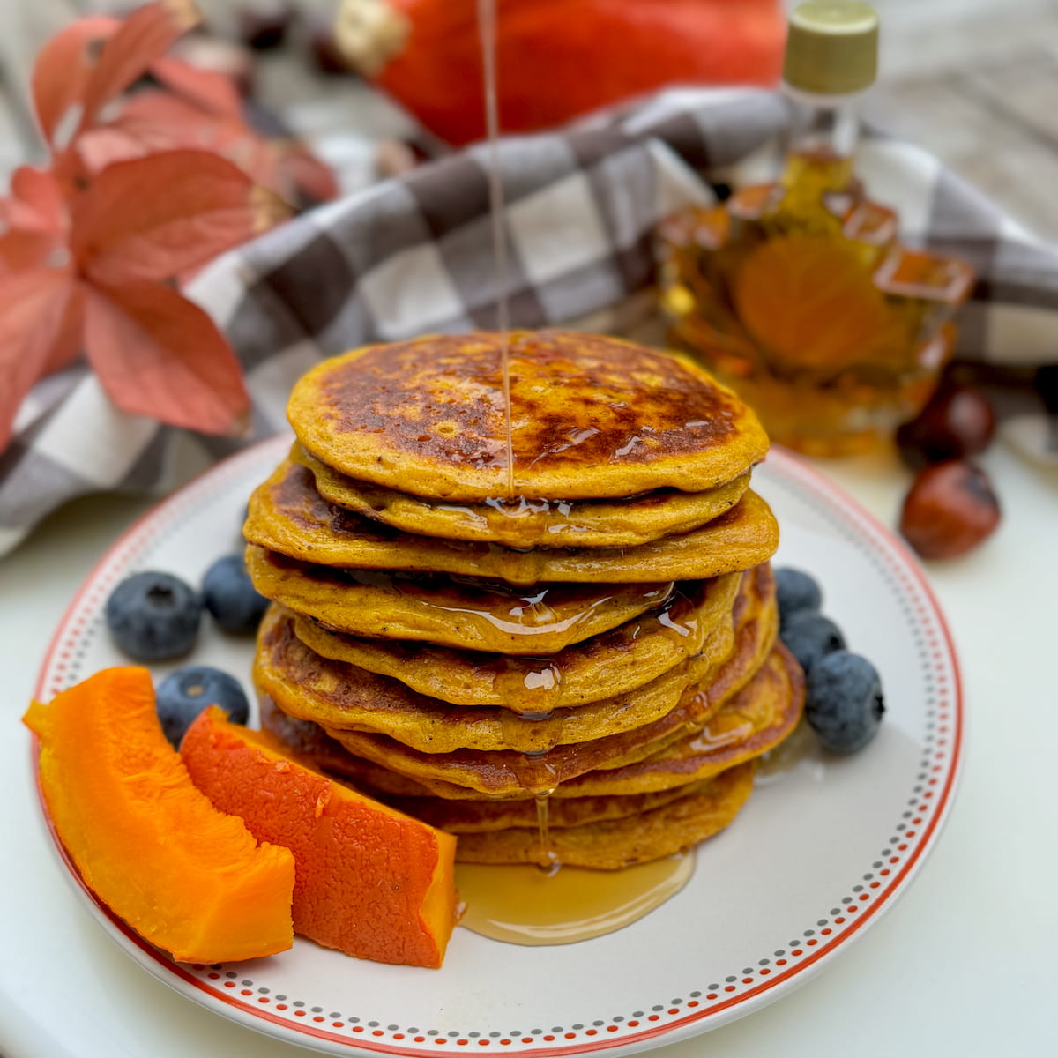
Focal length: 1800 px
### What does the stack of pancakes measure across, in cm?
11 centimetres

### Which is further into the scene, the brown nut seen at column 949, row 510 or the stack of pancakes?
the brown nut

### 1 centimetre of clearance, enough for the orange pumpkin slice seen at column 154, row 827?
no

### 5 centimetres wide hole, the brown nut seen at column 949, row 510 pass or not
yes

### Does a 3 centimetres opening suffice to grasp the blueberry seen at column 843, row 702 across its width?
yes

